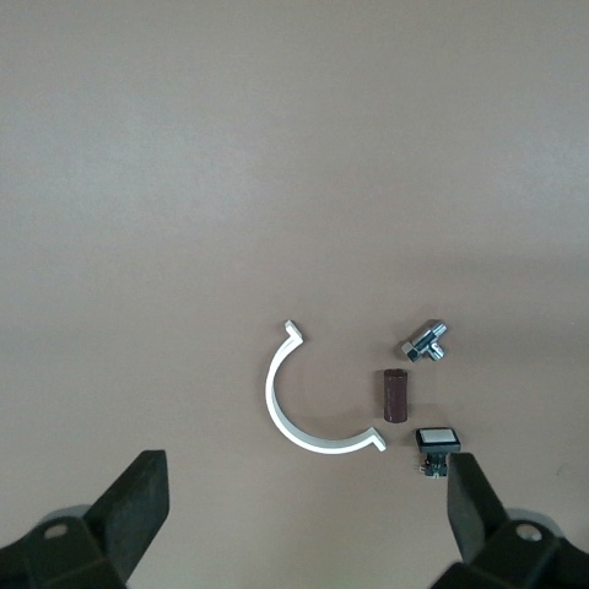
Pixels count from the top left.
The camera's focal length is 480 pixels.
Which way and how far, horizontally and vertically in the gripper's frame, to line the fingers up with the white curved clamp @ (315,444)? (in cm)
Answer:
1.8 cm left, 15.7 cm down
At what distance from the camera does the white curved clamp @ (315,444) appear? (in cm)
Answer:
59.5 cm
